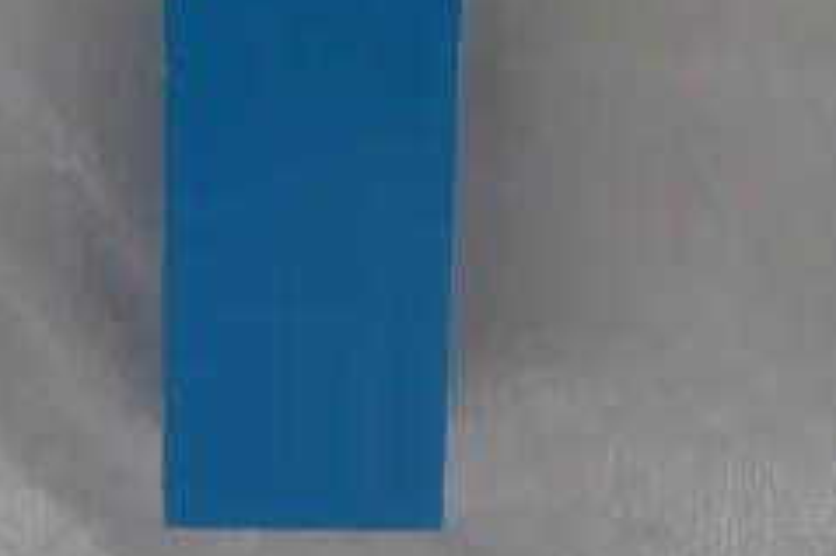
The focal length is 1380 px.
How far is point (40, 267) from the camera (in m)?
0.220
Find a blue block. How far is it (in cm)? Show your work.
Position in the image: (313, 68)
Edges: (166, 241), (449, 241)
Apparent span = 449 - 166 = 283 px
Actual span ~ 3.8 cm
Distance from the camera = focal length * actual span / apparent span = 1380 * 3.8 / 283 = 18.5 cm
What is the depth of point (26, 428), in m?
0.223
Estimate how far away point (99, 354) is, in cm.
22.1
